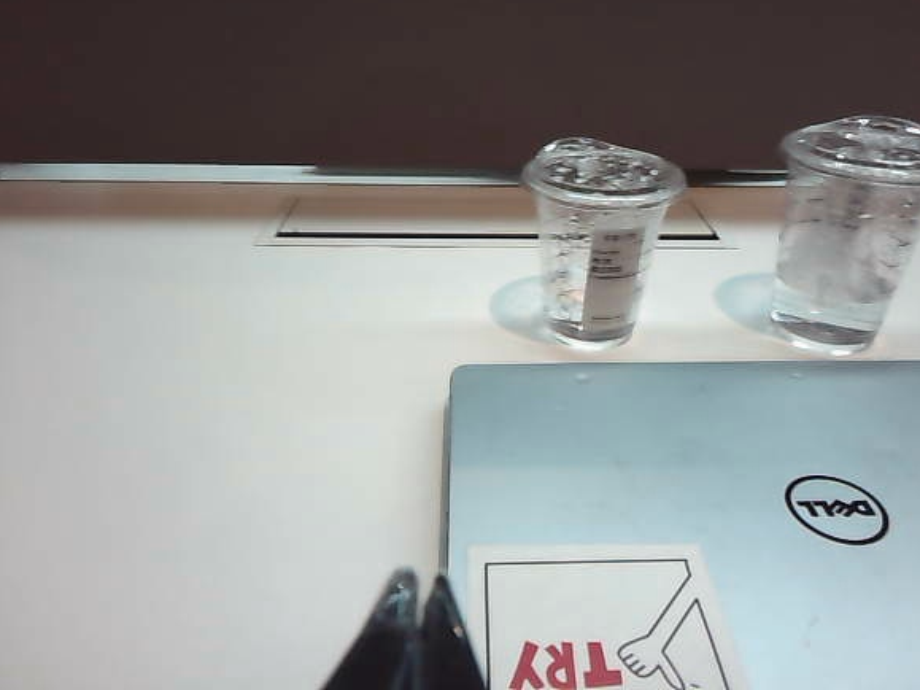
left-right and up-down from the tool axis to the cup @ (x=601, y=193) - 66mm right; 58mm down
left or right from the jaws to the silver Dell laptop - right
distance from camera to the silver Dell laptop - 323mm
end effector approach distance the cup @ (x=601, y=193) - 320mm
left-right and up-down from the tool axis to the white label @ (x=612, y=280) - 76mm right; 110mm down
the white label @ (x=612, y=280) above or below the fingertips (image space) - above
